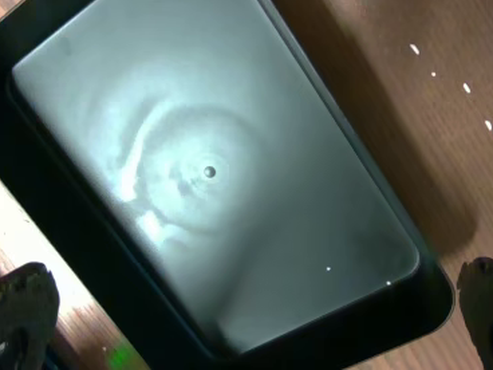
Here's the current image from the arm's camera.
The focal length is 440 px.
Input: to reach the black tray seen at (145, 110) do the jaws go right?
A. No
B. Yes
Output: A
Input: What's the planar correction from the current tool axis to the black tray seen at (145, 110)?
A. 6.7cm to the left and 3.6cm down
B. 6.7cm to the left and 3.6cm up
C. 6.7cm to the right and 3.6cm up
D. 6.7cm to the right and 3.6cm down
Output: A
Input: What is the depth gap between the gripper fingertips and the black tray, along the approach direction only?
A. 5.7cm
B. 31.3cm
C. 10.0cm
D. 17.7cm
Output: D
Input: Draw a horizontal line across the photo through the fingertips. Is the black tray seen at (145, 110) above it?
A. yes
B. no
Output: A
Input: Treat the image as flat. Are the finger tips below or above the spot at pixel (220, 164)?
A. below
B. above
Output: A
